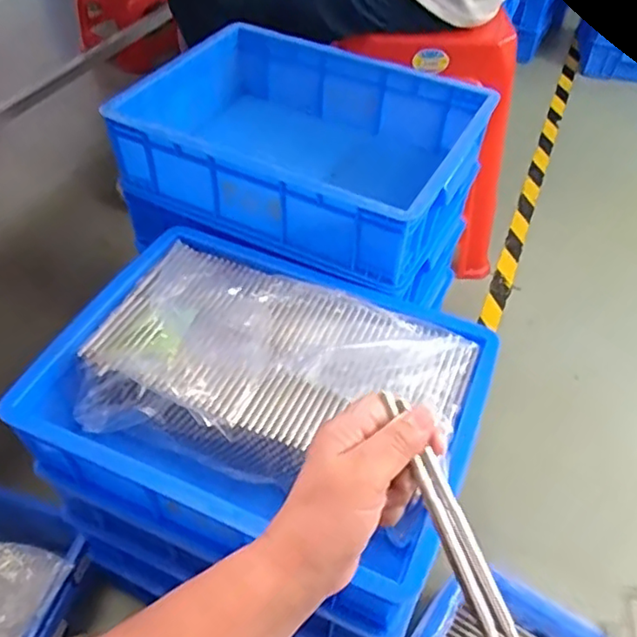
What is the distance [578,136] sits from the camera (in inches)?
64.53

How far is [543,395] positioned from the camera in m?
1.115

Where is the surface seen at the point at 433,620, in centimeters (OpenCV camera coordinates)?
(13.9, 36.3, 73.8)

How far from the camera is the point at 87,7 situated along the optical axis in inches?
76.76

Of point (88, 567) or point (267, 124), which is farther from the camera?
point (267, 124)

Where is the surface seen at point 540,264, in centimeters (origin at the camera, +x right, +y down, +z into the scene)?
(47.9, -11.5, 132.2)

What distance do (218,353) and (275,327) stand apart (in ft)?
0.224

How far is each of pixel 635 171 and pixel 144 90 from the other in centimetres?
126.8

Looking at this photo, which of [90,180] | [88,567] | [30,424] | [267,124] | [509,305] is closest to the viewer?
[30,424]

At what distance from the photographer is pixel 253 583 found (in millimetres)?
323

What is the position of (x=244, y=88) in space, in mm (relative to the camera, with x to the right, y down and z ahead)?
(-113, -348, 928)

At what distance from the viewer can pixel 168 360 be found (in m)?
0.618

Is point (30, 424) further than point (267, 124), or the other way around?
point (267, 124)

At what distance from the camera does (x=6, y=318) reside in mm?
1189

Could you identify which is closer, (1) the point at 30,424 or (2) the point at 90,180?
(1) the point at 30,424

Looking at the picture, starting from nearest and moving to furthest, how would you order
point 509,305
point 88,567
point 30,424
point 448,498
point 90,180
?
point 448,498
point 30,424
point 88,567
point 509,305
point 90,180

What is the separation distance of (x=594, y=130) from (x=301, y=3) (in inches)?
40.61

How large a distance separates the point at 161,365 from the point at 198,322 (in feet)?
0.207

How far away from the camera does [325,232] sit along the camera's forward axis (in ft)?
2.251

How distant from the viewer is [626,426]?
1049 mm

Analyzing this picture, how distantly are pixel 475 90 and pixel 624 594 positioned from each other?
749 millimetres

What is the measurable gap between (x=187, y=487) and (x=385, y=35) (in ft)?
2.547

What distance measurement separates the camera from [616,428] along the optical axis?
105.6 cm
